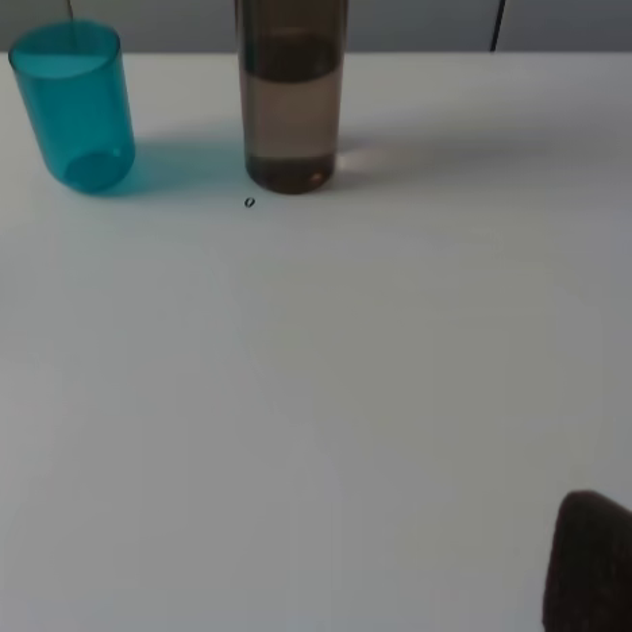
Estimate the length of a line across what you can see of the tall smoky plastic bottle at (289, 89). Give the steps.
Real span ≈ 5.9 cm
Edges: (241, 89), (340, 89)
Span in the image = 340 - 241 = 99 px
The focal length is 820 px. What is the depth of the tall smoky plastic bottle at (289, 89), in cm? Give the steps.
Distance = focal length × real span / span in the image = 820 × 5.9 / 99 = 48.9 cm
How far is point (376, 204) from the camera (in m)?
0.528
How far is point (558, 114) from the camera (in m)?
0.575
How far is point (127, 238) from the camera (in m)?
0.523
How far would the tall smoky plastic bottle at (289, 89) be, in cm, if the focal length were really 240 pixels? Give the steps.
Distance = focal length × real span / span in the image = 240 × 5.9 / 99 = 14.3 cm
